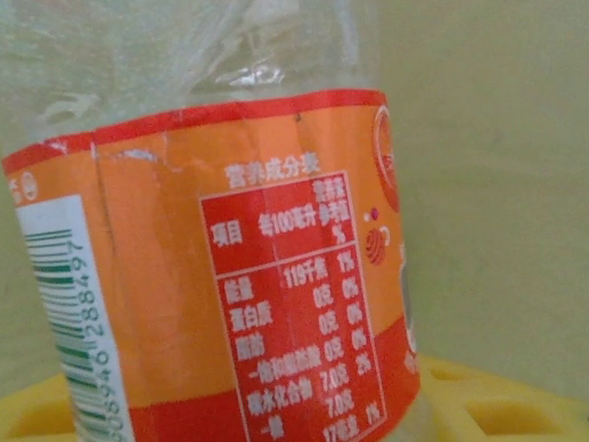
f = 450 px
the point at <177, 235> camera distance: 5.0 centimeters
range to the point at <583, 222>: 12.8 centimeters
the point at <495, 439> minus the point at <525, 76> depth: -7.5 centimeters
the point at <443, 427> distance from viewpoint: 6.4 centimeters
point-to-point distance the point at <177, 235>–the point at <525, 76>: 12.8 centimeters
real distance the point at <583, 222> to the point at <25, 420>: 13.9 centimeters
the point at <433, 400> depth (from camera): 7.0 centimeters
